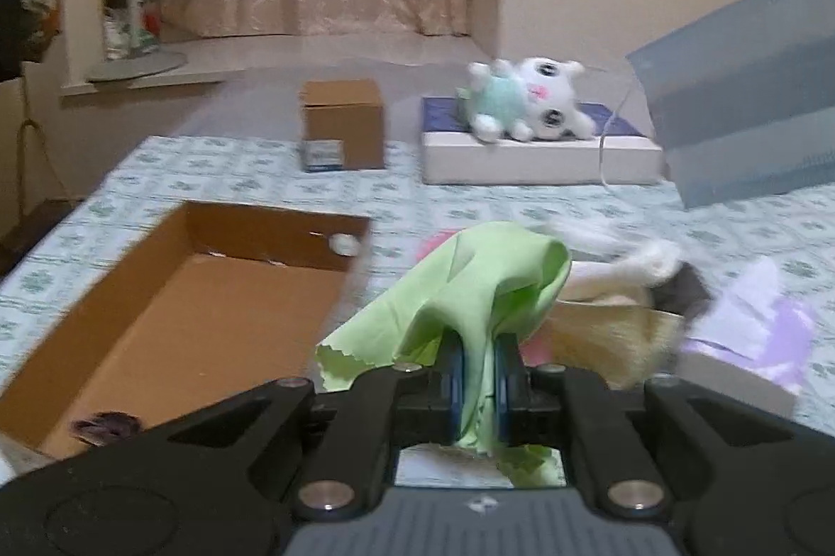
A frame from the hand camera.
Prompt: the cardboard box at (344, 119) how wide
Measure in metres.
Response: 0.118 m.

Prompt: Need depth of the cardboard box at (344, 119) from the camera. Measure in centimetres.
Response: 74.0 cm.

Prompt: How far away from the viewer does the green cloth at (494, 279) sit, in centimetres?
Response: 13.3 cm.

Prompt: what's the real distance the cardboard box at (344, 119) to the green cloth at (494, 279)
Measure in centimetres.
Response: 65.8 cm.

